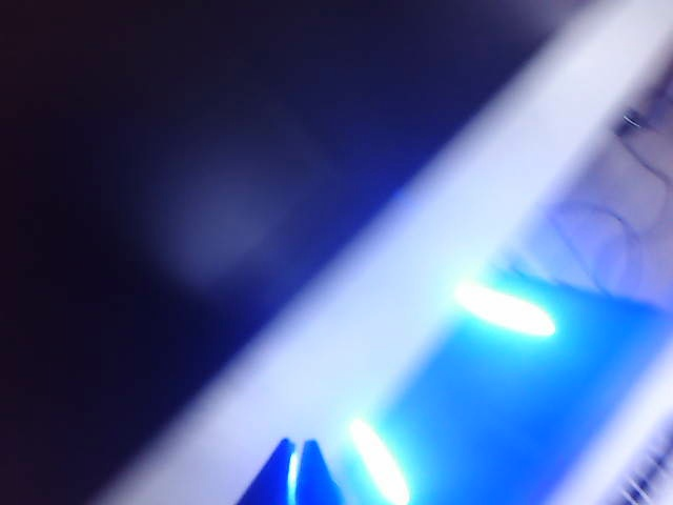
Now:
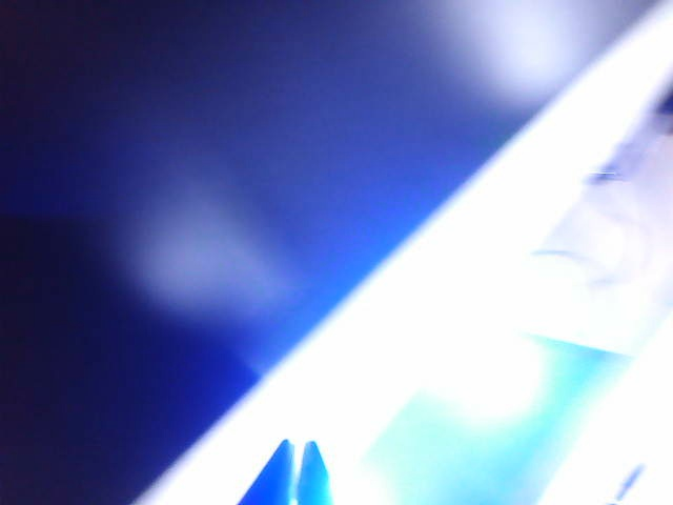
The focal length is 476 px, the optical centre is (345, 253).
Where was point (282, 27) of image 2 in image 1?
out of view
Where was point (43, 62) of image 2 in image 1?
out of view
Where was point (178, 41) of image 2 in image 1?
out of view
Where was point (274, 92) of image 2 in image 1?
out of view
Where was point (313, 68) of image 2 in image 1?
out of view
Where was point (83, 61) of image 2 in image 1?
out of view
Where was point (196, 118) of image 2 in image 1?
out of view
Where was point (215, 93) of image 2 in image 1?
out of view
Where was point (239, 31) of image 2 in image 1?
out of view
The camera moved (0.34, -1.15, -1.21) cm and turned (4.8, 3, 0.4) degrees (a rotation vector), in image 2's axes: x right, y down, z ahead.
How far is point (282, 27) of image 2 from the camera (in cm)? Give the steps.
Same point in image 1: out of view, so can't triangulate
Depth ~ 8.7 cm
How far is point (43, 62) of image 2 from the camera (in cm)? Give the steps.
Same point in image 1: out of view, so can't triangulate
Depth ~ 7.2 cm
